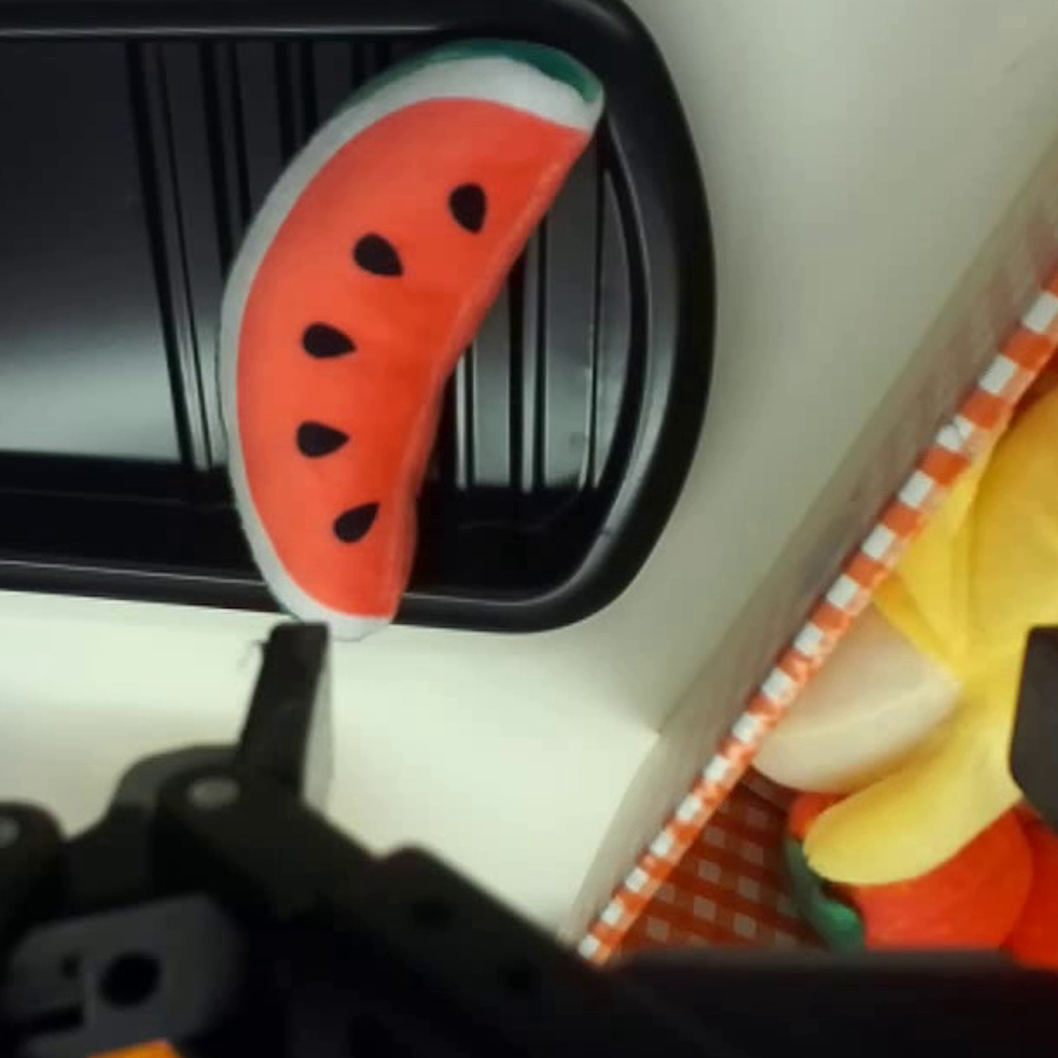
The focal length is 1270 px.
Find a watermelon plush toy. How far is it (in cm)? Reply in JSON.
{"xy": [411, 195], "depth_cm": 23.9}
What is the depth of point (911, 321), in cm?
28.2
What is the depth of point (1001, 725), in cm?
24.9
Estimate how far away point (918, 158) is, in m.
0.266
